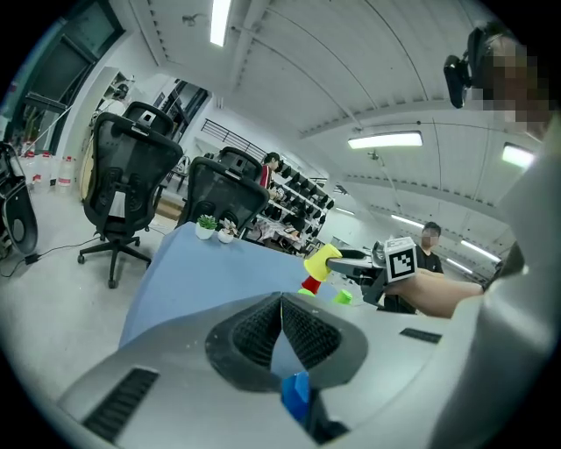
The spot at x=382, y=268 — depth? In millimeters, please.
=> Approximately 218mm
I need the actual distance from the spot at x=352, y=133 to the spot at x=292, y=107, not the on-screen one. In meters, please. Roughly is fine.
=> Approximately 1.28m
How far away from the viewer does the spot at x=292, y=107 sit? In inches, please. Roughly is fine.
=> Approximately 82in
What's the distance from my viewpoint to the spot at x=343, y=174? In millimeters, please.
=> Approximately 3636mm
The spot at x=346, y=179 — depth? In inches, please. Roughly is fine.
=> Approximately 141in
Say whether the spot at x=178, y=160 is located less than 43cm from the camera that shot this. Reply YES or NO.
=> NO
